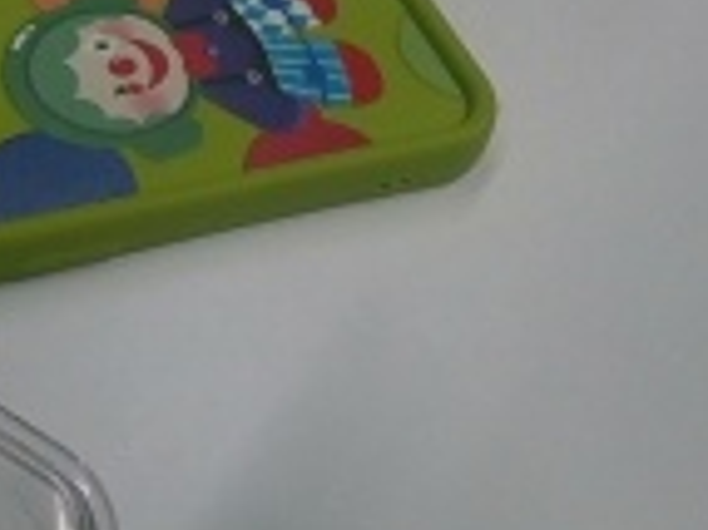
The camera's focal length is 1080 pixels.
> What is the true 3D distance from the point at 165,314 to the point at 220,349? Answer in centimetres.
My estimate is 1.2 cm.
> What is the true 3D distance from the point at 408,265 to the point at 512,517? Answer in centimetres.
My estimate is 5.2 cm.
> What is the true 3D distance from the point at 690,71 to the point at 403,37? Answer in centimetres.
My estimate is 7.6 cm.
> depth of the point at 408,265
Answer in centimetres.
21.9 cm from the camera.
> From this vantage point, how far off is the point at 165,314? Answer in centimetres.
Depth: 19.7 cm.
> please estimate depth for the point at 690,71
Answer in centimetres.
Close to 27.5 cm.
